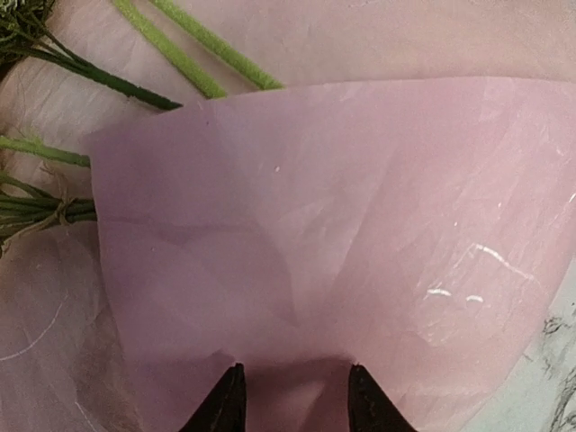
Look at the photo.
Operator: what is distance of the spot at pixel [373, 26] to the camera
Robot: 12.0 cm
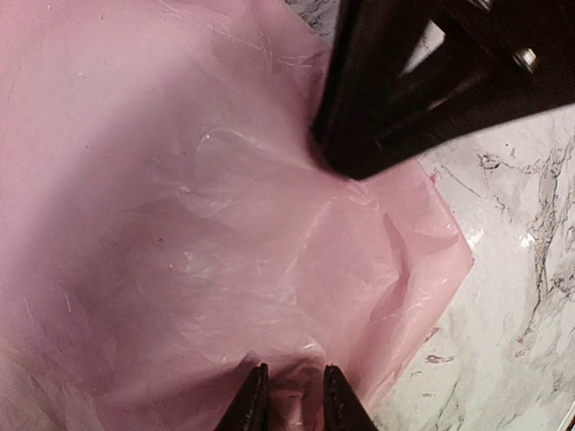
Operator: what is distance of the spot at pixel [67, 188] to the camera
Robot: 9.9 cm
